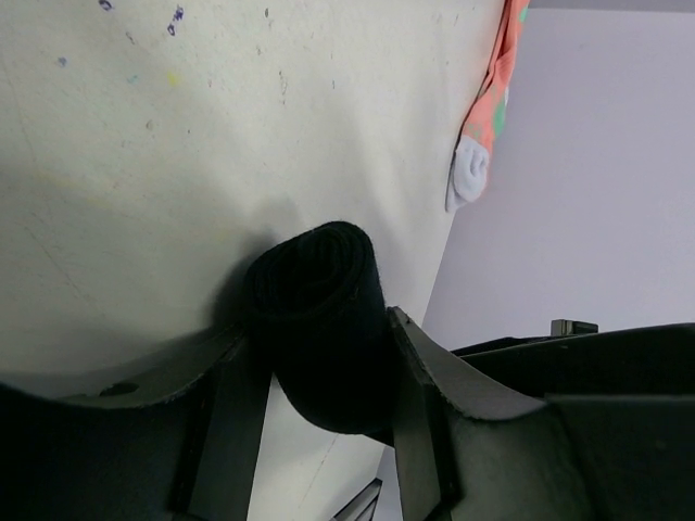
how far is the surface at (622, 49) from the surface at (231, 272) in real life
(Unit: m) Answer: 0.677
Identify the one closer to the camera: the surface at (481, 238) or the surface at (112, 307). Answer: surface at (112, 307)
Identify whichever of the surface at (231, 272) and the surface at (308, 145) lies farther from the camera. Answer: surface at (308, 145)
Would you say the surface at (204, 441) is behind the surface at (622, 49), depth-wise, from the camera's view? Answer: No
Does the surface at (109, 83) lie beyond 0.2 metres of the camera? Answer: No
